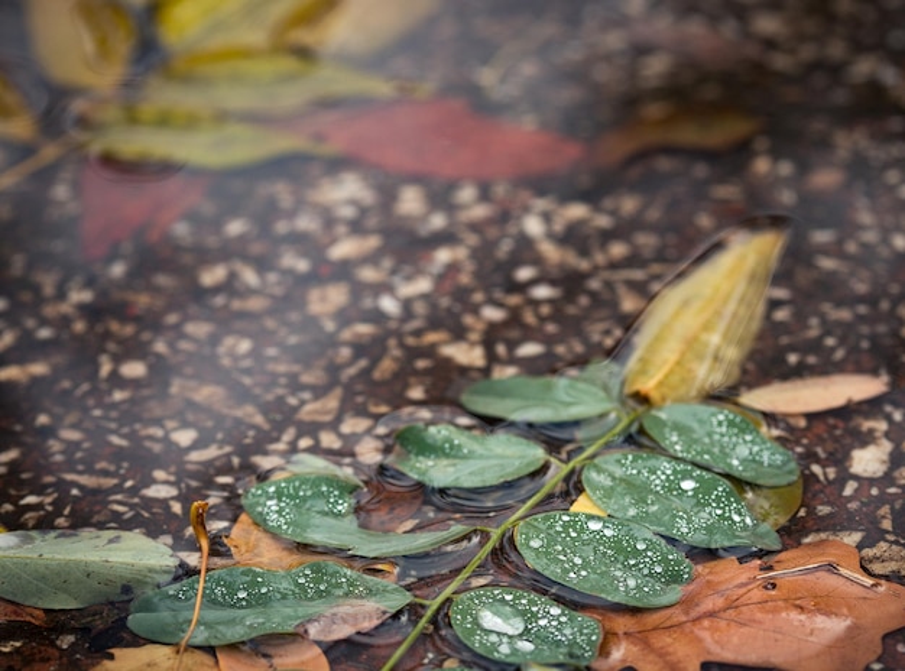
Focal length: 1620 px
the yellow leaf @ (260, 84) depth (from camera) ... 414 mm.
the fallen leaf @ (440, 142) depth from viewpoint ... 406 mm.
the green leaflet @ (260, 602) distance from lens ... 278 mm.
the fallen leaf @ (440, 142) maximum length ... 76 mm.
